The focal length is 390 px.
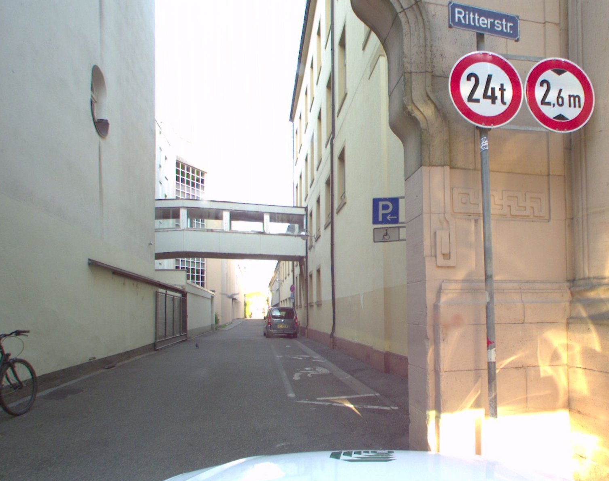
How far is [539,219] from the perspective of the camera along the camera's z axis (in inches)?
129

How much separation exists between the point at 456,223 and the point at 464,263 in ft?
1.11

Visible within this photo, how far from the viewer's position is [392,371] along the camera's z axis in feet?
24.2

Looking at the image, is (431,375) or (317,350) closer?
(431,375)

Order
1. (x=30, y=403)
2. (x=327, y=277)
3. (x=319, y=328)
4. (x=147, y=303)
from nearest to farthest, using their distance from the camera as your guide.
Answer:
1. (x=30, y=403)
2. (x=147, y=303)
3. (x=327, y=277)
4. (x=319, y=328)

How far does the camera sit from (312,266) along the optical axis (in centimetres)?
2010

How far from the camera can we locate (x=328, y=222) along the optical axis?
1519 centimetres

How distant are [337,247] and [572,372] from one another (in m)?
10.7

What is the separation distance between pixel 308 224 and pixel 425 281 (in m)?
18.9

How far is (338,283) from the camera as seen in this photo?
13.2m

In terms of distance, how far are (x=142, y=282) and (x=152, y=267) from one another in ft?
4.97

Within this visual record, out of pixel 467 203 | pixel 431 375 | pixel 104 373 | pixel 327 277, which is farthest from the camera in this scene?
pixel 327 277

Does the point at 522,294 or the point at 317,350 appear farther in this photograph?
the point at 317,350

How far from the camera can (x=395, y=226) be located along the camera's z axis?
6054mm

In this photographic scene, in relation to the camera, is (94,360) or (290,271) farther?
(290,271)

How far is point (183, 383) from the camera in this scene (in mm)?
7327

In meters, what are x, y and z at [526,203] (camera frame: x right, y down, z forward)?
(1.94, -0.32, 3.29)

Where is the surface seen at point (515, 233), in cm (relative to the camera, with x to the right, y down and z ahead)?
(181, -7, 321)

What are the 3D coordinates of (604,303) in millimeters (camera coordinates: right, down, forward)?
(2309, 462, 2713)

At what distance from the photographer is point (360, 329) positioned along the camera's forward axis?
10047 mm

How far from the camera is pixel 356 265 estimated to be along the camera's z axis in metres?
10.7

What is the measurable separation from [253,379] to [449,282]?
18.0 feet

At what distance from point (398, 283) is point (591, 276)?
453cm
